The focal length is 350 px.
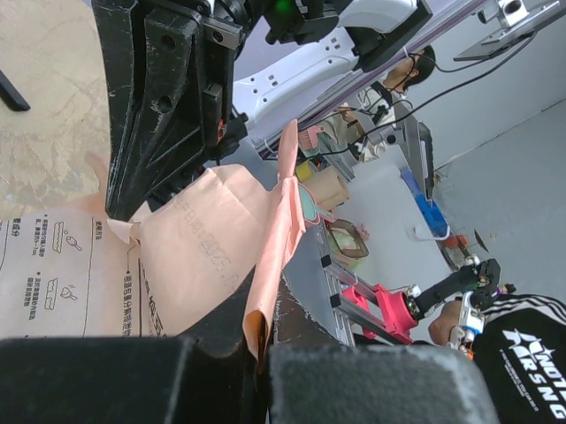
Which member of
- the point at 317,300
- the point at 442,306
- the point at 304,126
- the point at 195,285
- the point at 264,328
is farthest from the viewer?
the point at 442,306

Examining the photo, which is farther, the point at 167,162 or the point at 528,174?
the point at 528,174

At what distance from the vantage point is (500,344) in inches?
37.36

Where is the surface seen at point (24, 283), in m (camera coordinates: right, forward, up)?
(-0.165, 0.212, -0.043)

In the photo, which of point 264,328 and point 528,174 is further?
point 528,174

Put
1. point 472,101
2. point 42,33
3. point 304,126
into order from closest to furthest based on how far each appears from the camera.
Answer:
point 42,33, point 304,126, point 472,101

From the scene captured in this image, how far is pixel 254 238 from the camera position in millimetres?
168

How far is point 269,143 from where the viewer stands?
2.926 ft

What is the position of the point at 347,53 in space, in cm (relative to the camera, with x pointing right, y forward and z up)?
(8.2, 48.3, 22.8)

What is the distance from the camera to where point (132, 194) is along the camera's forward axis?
20.9 cm

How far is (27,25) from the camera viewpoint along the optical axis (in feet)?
1.505

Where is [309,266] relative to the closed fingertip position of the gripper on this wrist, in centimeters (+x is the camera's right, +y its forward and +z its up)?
(5.8, 66.1, -9.6)

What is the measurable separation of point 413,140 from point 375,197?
2339 mm

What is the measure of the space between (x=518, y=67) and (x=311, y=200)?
2340mm

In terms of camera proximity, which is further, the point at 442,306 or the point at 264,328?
the point at 442,306

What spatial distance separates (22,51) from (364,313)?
0.848m

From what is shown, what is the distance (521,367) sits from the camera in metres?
0.884

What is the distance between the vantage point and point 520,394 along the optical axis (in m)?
0.841

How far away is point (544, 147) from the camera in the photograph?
103.54 inches

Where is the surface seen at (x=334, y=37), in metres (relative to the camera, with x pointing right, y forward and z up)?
(0.065, 0.484, 0.251)

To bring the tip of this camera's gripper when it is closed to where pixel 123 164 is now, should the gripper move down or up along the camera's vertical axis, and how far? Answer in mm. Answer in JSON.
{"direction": "up", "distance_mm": 54}

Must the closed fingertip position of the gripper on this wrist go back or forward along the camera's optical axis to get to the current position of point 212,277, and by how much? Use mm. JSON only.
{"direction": "forward", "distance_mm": 20}

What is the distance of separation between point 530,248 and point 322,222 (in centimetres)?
206.7

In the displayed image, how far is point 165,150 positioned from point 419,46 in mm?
712

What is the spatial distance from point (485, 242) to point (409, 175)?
818 millimetres

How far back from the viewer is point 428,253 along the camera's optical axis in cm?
253.6

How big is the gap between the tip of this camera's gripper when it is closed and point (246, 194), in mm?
51
